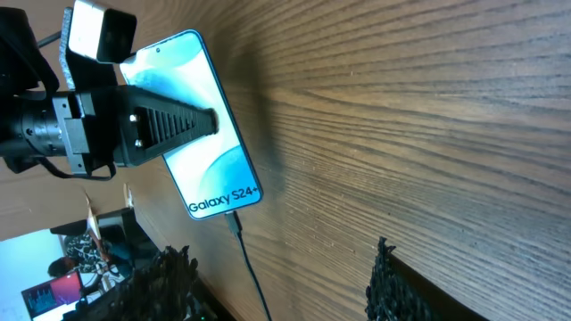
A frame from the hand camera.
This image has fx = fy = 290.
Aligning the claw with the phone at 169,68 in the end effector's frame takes 0.094 m left and 0.041 m up.
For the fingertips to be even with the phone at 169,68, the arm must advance 0.174 m.
